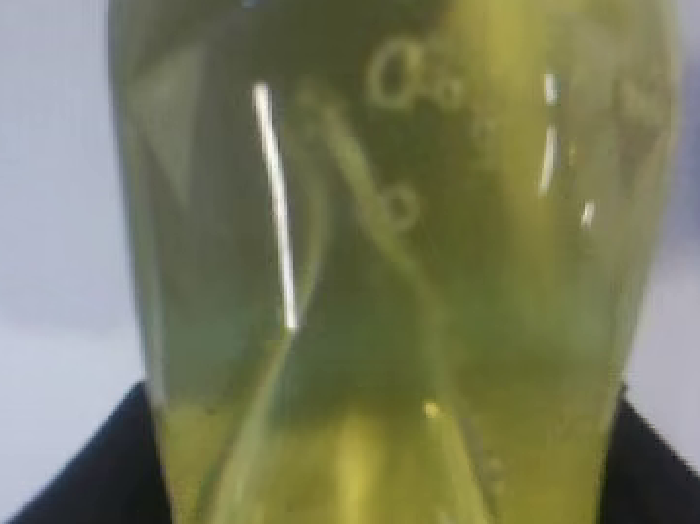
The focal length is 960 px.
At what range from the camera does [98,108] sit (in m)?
0.15

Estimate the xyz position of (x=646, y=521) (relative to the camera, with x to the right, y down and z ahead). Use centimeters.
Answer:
(2.7, 2.3, 8.9)

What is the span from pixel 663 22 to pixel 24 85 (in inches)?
3.92

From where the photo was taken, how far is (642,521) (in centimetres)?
9.0

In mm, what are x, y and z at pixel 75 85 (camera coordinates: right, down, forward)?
(-44, -28, 152)

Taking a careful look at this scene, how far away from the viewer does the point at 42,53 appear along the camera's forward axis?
0.15 m

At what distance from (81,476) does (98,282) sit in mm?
70

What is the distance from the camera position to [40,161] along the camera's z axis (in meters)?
0.16

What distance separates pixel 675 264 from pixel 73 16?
10.2 cm

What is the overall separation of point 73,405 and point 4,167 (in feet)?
0.14

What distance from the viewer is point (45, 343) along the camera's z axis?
0.547 feet

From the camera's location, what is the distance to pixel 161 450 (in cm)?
10.3

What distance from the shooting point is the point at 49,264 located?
16.2 centimetres

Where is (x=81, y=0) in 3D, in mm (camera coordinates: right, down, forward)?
(-42, -41, 148)

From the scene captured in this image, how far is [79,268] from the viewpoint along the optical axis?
0.16m

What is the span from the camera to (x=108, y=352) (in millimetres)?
166
